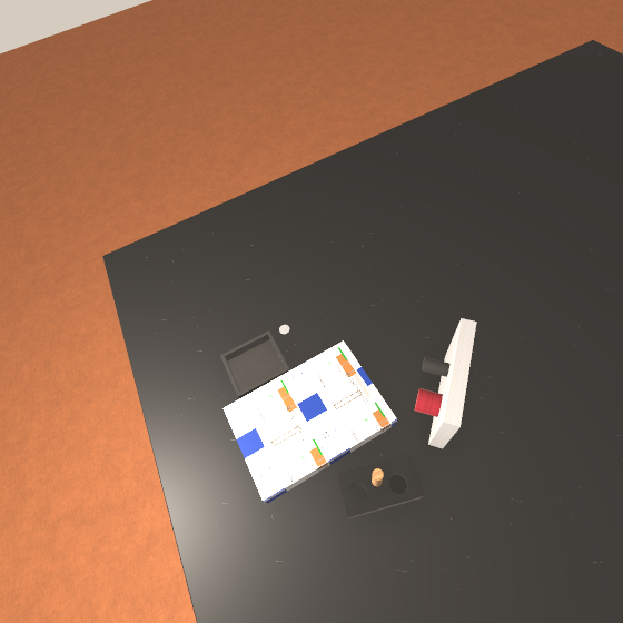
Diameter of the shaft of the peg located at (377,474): 1.3 centimetres
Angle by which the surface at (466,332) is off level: 0 degrees
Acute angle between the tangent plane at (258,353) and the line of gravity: 89 degrees
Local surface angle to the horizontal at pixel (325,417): 0 degrees
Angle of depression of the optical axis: 58 degrees
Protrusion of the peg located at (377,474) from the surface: 6.1 centimetres
